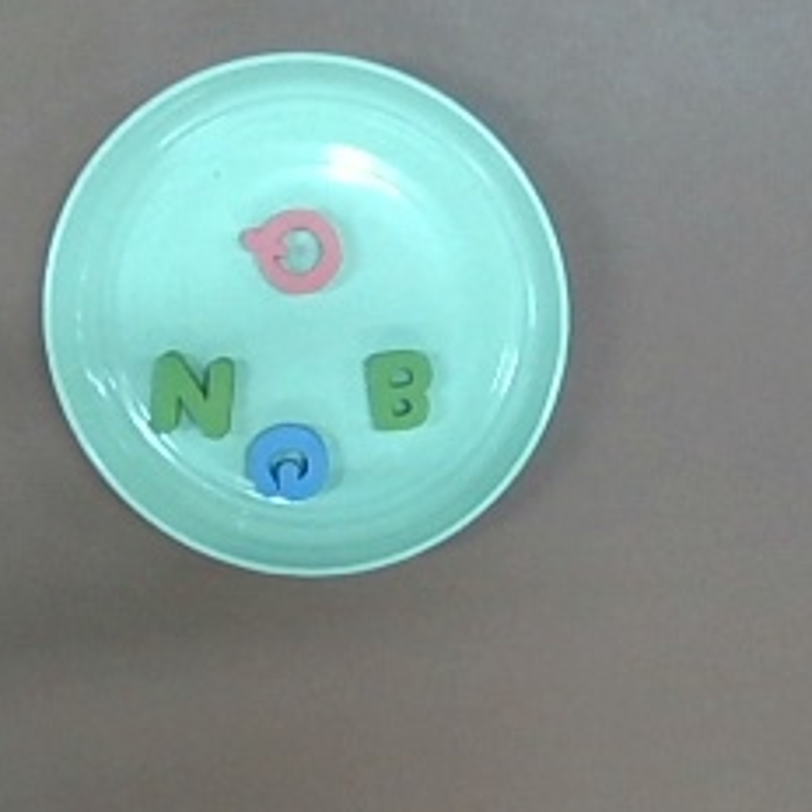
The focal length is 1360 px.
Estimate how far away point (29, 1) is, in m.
0.506
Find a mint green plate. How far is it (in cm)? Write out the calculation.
Pixel: (302, 285)
Edges: (308, 54), (308, 575)
Size in pixels = 575 - 54 = 521 px
True size ~ 19.9 cm
Depth = focal length * true size / size in pixels = 1360 * 19.9 / 521 = 51.9 cm
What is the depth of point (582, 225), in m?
0.532
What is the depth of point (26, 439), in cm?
54.6
